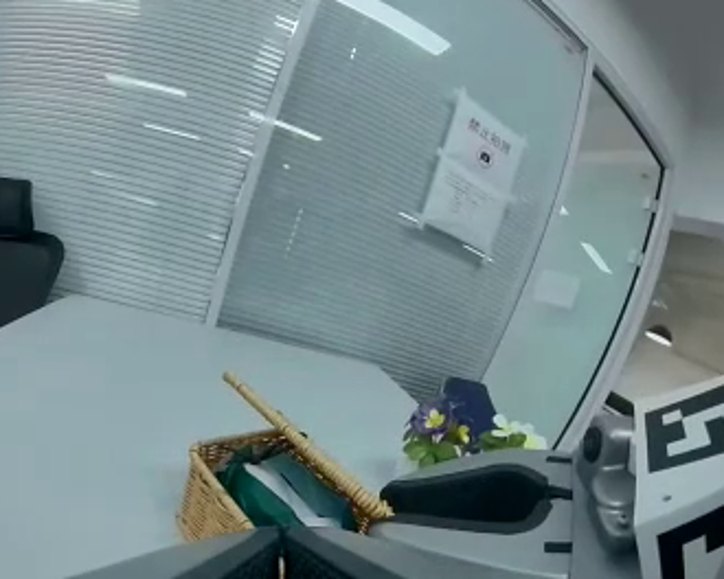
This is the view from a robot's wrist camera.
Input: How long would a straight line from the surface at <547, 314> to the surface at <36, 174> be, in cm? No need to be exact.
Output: 198
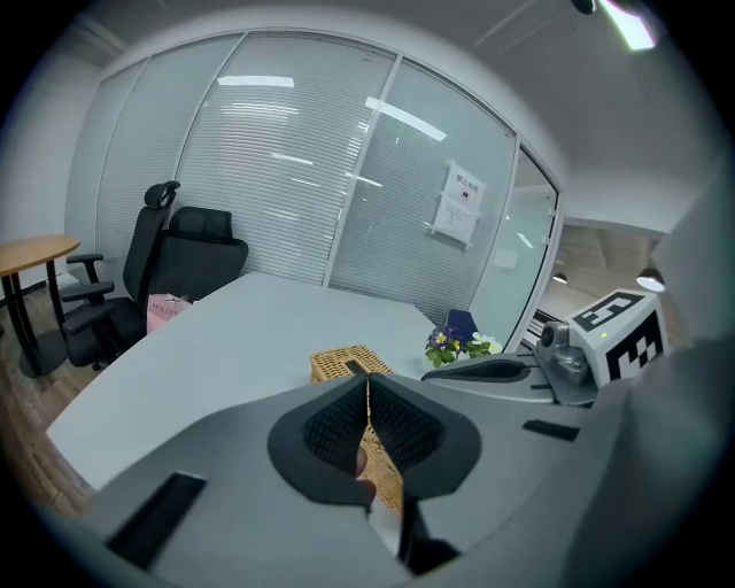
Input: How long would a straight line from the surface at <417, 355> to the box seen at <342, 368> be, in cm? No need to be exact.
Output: 35
